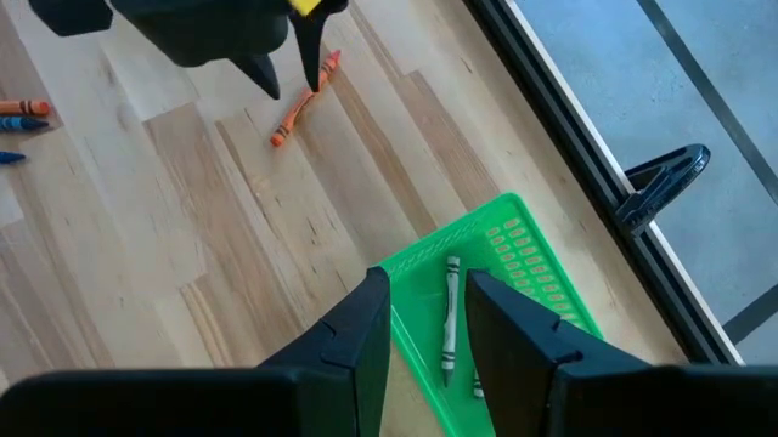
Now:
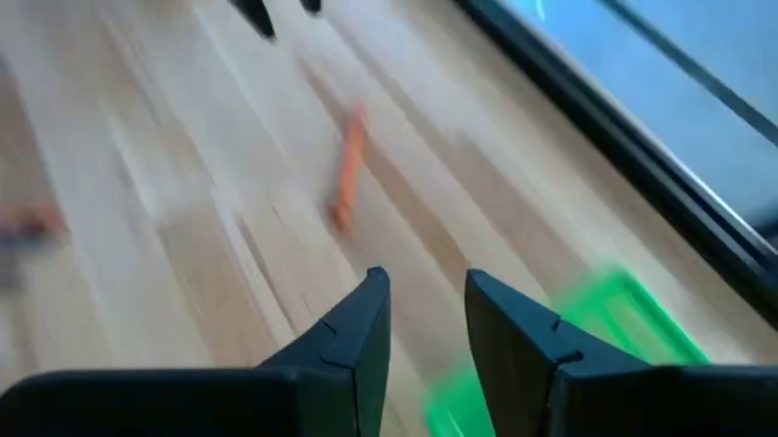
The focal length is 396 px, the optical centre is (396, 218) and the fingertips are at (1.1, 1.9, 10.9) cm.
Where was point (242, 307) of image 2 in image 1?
[224, 198]
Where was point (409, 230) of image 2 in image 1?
[362, 144]
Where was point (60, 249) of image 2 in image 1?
[56, 138]
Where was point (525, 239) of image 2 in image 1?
[457, 169]
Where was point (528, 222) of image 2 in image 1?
[461, 154]
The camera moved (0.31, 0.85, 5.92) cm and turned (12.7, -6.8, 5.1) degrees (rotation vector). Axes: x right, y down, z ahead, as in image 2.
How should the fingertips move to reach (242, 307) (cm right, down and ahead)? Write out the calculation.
Match in image 1: (224, 198)
Lens distortion: small
With the camera's turn undone = (224, 198) rotated by (-12.7, 6.8, -5.1) degrees = (278, 298)
Shift in x = 278 − 242 = 36 px
Pixels from centre = 278 − 396 = -118 px
Depth = (focal length × move right − pixels from centre × move ahead) ÷ shift = (396 × 0.31 − (-118) × 5.92) ÷ 36 = (122.76 − (-698.56)) ÷ 36 = 821.32 ÷ 36 = 22.8 cm
Right of the camera = (x − centre x) × depth ÷ focal length = (242 − 396) × 22.8 ÷ 396 = -8.9 cm
Down from the camera = (y − centre y) × depth ÷ focal length = (307 − 218) × 22.8 ÷ 396 = 5.1 cm
From the fingertips = (right, down, depth) − fingertips = (-8.9, 5.1, 22.8) − (1.1, 1.9, 10.9) = (-10.0, 3.2, 11.9) cm
Between the fingers? no
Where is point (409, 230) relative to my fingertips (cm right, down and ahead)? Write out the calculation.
Match in image 1: (362, 144)
Lens distortion: small
With the camera's turn undone = (362, 144) rotated by (-12.7, 6.8, -5.1) degrees = (407, 234)
Shift in y = 234 − 230 = 4 px, too small to triangulate
Depth by eye ≈ 24.5 cm
Right of the camera = (x − centre x) × depth ÷ focal length = (409 − 396) × 24.5 ÷ 396 = 0.8 cm
Down from the camera = (y − centre y) × depth ÷ focal length = (230 − 218) × 24.5 ÷ 396 = 0.7 cm
From the fingertips = (right, down, depth) − fingertips = (0.8, 0.7, 24.5) − (1.1, 1.9, 10.9) = (-0.3, -1.2, 13.6) cm
Between the fingers? no
